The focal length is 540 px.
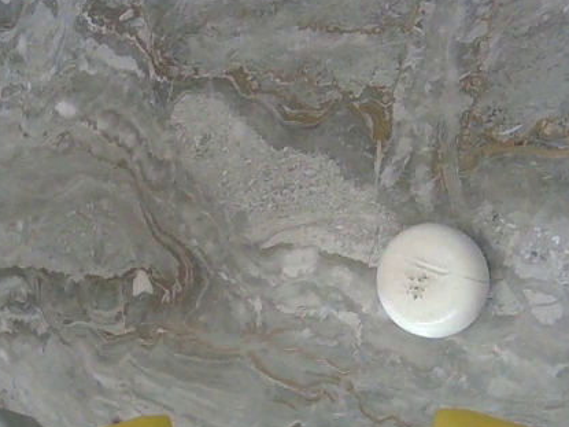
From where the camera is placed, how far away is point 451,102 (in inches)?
9.79

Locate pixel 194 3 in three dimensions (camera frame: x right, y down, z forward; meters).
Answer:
(-0.061, -0.141, 0.367)

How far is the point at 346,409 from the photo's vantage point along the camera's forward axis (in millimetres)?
263

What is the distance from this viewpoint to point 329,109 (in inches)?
11.42

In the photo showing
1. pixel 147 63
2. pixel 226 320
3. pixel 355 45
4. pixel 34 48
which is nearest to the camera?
pixel 355 45

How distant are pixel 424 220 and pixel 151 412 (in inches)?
8.80

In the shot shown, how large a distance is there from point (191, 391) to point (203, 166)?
0.141m

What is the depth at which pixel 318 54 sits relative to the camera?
29.9 cm

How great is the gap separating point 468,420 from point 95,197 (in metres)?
0.377

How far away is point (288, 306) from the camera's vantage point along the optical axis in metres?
0.292

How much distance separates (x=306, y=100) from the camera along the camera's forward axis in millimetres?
300

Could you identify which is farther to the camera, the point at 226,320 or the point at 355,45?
the point at 226,320

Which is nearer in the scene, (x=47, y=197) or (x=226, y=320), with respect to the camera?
(x=226, y=320)

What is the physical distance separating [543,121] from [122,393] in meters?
0.312

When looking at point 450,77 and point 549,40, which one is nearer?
point 549,40

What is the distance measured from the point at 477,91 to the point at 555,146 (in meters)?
0.043

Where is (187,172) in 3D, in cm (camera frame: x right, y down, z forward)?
(-6.3, -2.7, 35.3)

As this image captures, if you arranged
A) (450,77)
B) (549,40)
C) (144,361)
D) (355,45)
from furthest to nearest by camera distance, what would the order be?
(144,361)
(355,45)
(450,77)
(549,40)

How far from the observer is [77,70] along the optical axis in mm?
447

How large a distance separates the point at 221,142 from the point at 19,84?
0.277 metres

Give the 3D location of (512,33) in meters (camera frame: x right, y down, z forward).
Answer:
(0.100, -0.079, 0.235)

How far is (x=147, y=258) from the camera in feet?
1.207

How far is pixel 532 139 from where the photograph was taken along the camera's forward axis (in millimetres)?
225
